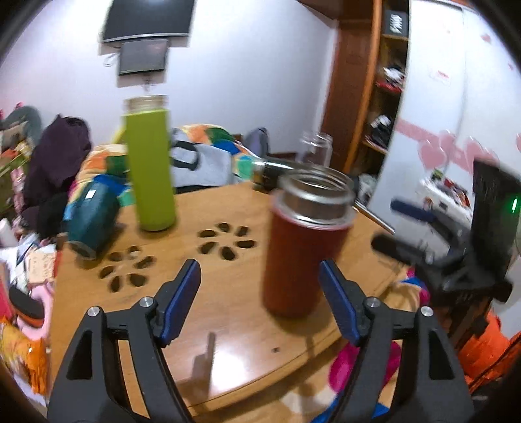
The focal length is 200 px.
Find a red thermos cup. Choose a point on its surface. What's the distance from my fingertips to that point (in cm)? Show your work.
Where the fingertips would meet: pixel (260, 262), depth: about 13.1 cm
Red thermos cup: pixel (313, 213), depth: about 11.2 cm
Forward = object depth - fingertip depth = 11.2 - 13.1 = -1.9 cm
Right of the fingertips: about 3.0 cm
Down from the fingertips: about -3.3 cm
Distance = sqrt(forward^2 + right^2 + down^2) = sqrt((-1.9)^2 + 3.0^2 + (-3.3)^2) = 4.8 cm
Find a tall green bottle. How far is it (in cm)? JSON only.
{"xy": [147, 138], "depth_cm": 19.4}
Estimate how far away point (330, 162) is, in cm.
241.5
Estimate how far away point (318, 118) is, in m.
2.369
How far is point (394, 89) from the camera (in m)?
1.028
